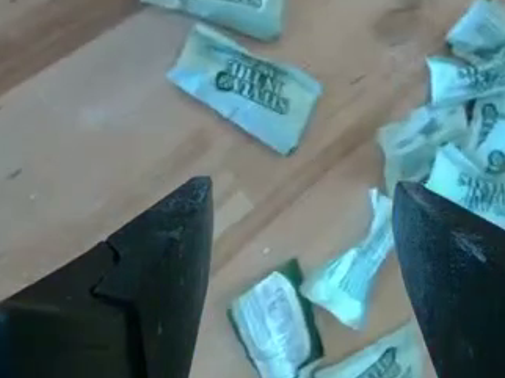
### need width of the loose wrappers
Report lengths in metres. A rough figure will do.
0.03m

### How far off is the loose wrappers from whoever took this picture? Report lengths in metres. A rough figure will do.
0.20m

